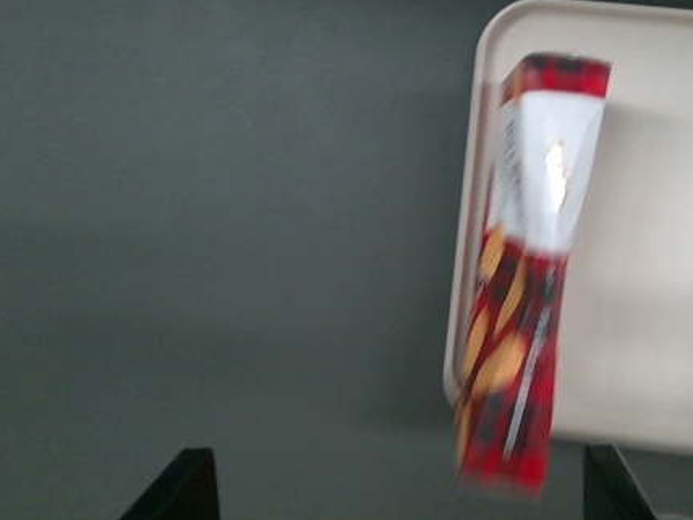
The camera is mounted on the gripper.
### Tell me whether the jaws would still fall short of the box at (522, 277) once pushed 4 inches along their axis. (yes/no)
yes

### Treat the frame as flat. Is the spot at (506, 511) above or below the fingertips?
below

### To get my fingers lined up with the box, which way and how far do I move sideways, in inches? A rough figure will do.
2 inches right

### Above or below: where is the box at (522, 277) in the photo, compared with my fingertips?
above

